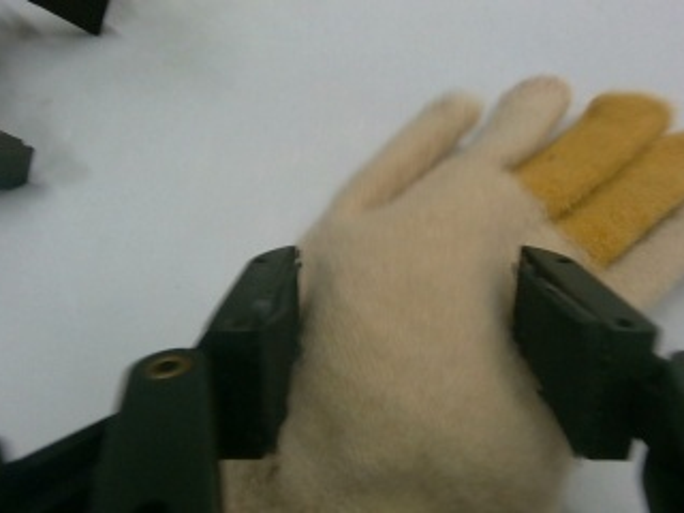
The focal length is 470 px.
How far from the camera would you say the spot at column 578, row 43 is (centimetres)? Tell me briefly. Along the camera's viewing axis, the spot at column 578, row 43 is 17.8 centimeters out.
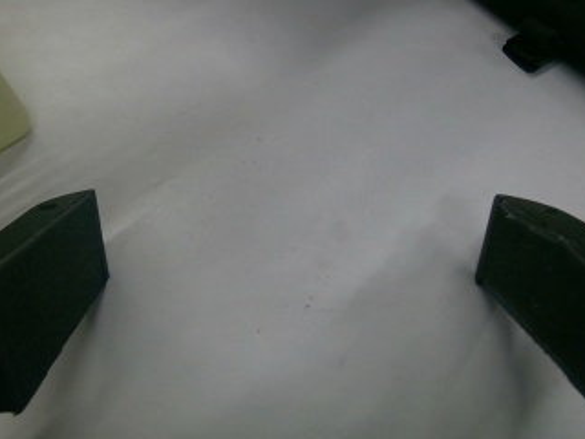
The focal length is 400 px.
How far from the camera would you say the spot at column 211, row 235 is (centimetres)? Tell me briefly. Along the camera's viewing axis, the spot at column 211, row 235 is 10.1 centimeters out.
